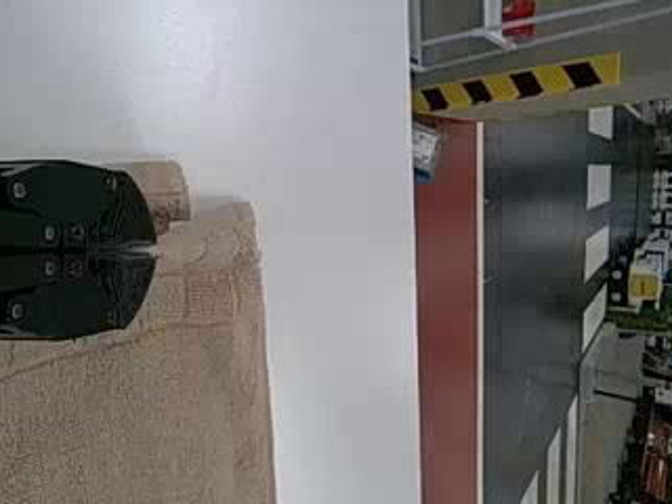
**Please compute the straight-line distance between the surface at (612, 192) and the surface at (82, 53). Give it in cm. Digits only.**
889.3

**Please compute the straight-line distance between the surface at (580, 150) and the surface at (276, 110). Give it in cm. Digits only.**
606.1

**Please compute the straight-line distance between the surface at (358, 234) and the surface at (166, 124). Give it in cm. Digits only.**
18.7

**How far does the surface at (82, 53) lie from the point of view of this shot? Give it in cm. Digits only.**
19.9

**How far from the camera would you say the surface at (358, 234) is? Give it in cm. Digits only.**
38.0

**Pick the nearer of the surface at (580, 150) and the surface at (276, 110).**
surface at (276, 110)

**Say the depth of the surface at (166, 124). Give it in cm. Digits only.**
23.6

**Say which is more distant from the camera: the surface at (612, 192) or the surface at (454, 131).**
surface at (612, 192)

